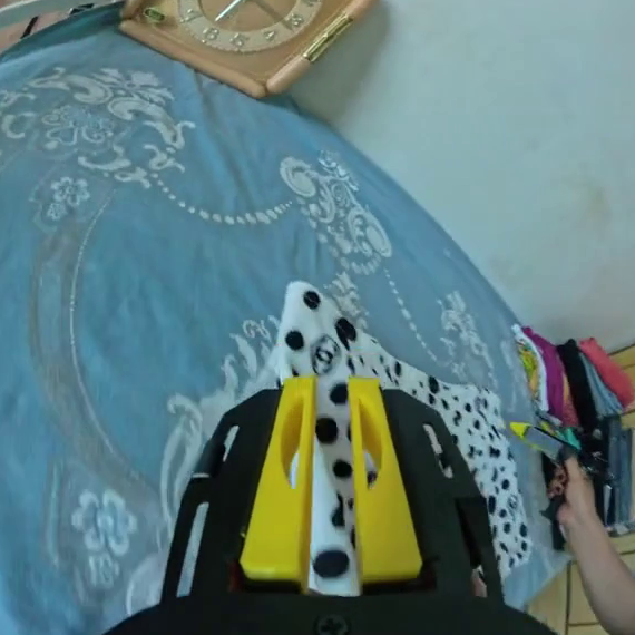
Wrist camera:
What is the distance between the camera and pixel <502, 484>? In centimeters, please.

47.5 cm

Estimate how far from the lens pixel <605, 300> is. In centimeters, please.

118.8 cm

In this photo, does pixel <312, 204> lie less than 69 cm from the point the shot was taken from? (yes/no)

yes

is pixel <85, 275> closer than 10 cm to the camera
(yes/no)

no

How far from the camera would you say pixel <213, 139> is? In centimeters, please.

44.3 cm

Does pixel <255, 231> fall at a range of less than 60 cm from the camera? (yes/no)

yes

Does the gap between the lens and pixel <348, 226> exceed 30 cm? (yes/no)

yes

